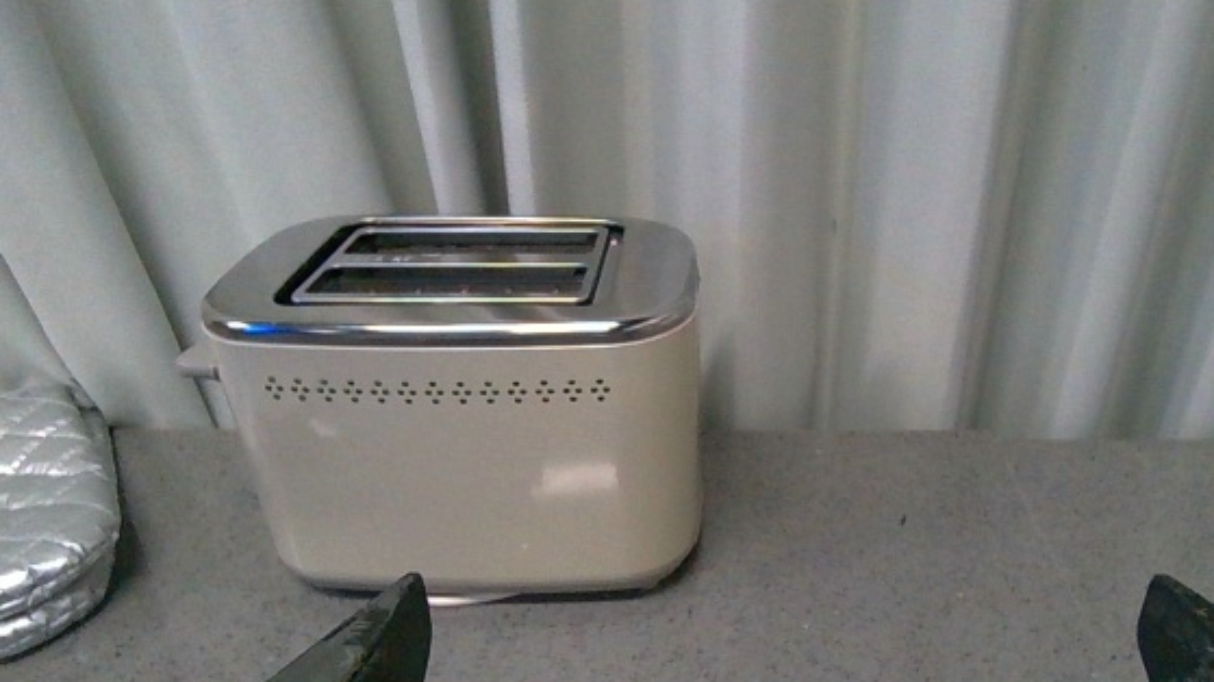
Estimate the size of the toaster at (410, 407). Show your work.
Real size: about 23.6 cm
Endpoints: (231, 407), (696, 407)
Size in the image = 696 - 231 = 465 px
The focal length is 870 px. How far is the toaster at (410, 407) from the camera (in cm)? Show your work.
Depth = focal length * real size / size in the image = 870 * 23.6 / 465 = 44.2 cm
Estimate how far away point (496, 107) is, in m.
0.585
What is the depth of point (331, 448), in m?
0.438
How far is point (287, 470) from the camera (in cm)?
44.8
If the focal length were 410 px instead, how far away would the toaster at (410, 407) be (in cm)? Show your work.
Depth = focal length * real size / size in the image = 410 * 23.6 / 465 = 20.8 cm
